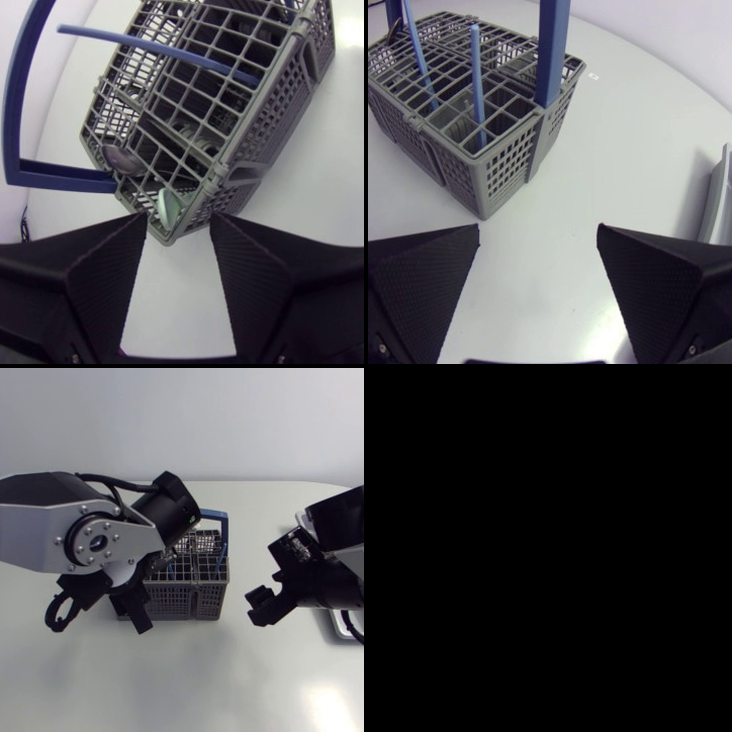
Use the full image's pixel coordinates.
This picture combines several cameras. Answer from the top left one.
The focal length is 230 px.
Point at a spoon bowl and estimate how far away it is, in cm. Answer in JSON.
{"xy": [168, 205], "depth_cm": 14.2}
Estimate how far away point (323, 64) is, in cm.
16.4
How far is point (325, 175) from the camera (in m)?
0.184
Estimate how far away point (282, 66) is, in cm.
10.6
